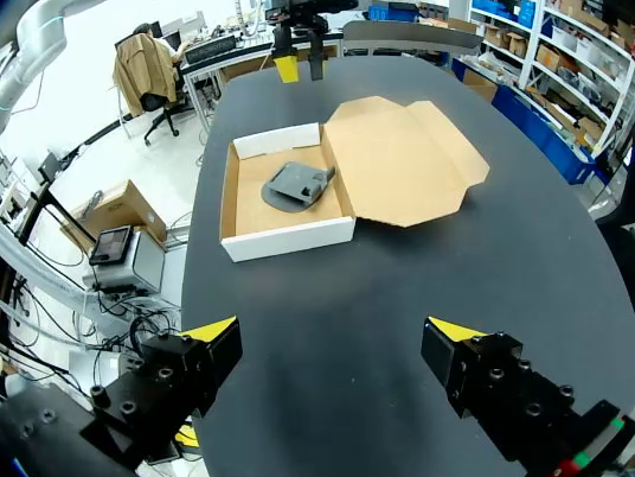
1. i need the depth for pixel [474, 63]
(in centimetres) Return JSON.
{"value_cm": 190.7}
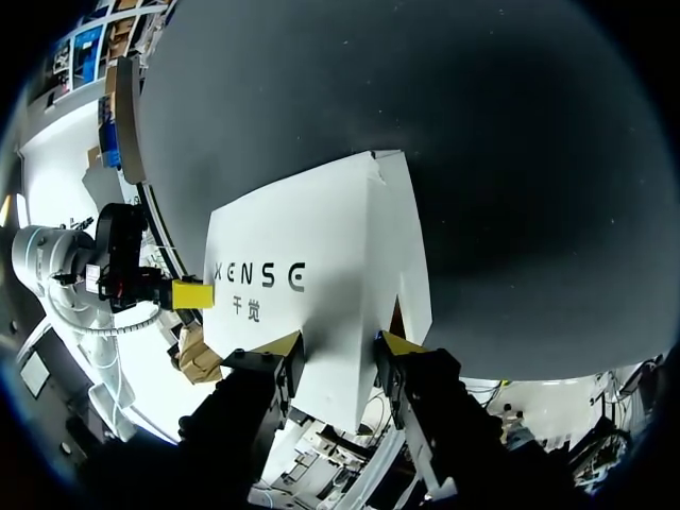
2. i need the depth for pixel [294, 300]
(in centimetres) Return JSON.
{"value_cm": 12.9}
